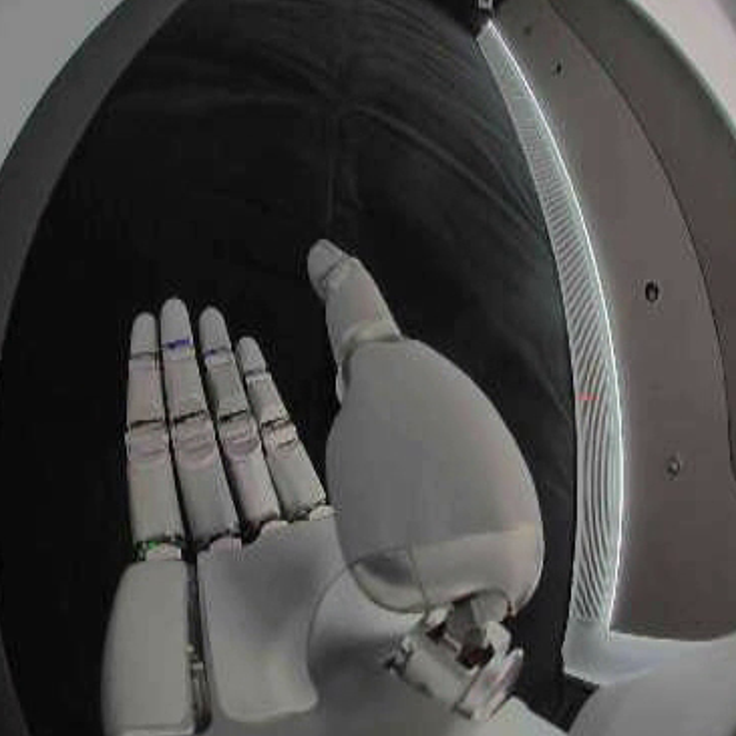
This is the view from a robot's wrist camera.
Question: Camera-to-point (419, 111) range?
Answer: approximately 39.3 inches

Question: closer one? point (483, 230) / point (314, 137)
Answer: point (314, 137)

Question: Need the farther of point (531, 419) and point (455, 338) from the camera.
Answer: point (531, 419)

Question: Tell me how far into the scene point (437, 292) sits, measured from the camera.
Answer: approximately 33.3 inches

Question: Determine whether point (501, 379) is positioned at a distance of less than 50 inches from the camera. True or false?
Answer: true

Question: Point (531, 419) and point (419, 111): distance?
Answer: approximately 46.5 inches

